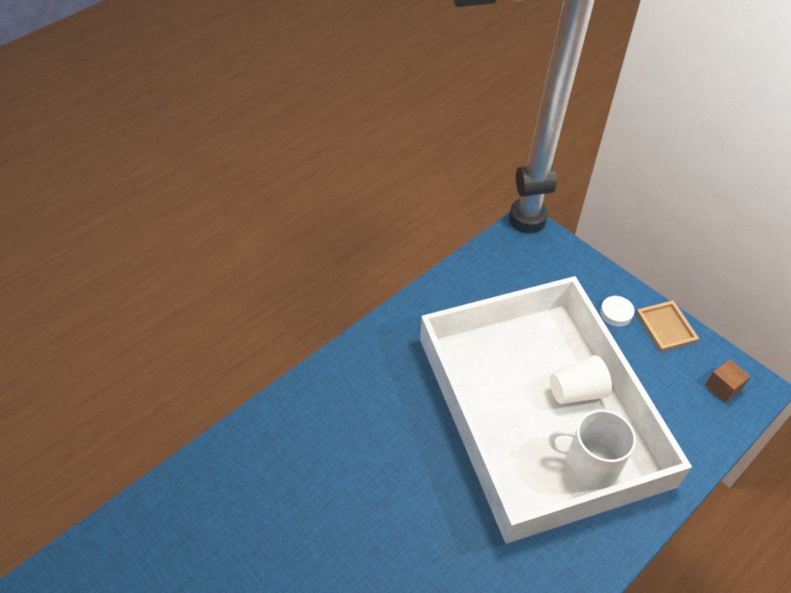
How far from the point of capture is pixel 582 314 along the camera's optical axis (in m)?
1.394

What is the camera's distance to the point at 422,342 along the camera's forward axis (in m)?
1.393

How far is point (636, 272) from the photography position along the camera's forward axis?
1.904 meters

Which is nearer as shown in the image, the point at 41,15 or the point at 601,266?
the point at 601,266

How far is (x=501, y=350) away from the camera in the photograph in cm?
138.7

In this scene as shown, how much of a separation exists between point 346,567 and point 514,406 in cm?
39.3

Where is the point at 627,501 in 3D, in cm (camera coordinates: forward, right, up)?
(120.0, 36.6, -32.3)

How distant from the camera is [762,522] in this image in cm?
203.3

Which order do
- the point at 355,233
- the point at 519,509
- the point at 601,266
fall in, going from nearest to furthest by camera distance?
the point at 519,509 < the point at 601,266 < the point at 355,233

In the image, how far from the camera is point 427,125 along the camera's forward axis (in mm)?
3042

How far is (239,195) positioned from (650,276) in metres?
1.538

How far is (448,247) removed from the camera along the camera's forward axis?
2.636m

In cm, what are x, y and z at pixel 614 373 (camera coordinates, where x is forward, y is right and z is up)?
(132.4, 38.1, -13.4)

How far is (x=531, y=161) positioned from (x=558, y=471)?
0.580 m

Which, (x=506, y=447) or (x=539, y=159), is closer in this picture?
(x=506, y=447)

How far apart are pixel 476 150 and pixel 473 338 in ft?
5.531

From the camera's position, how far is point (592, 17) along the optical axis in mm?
3531
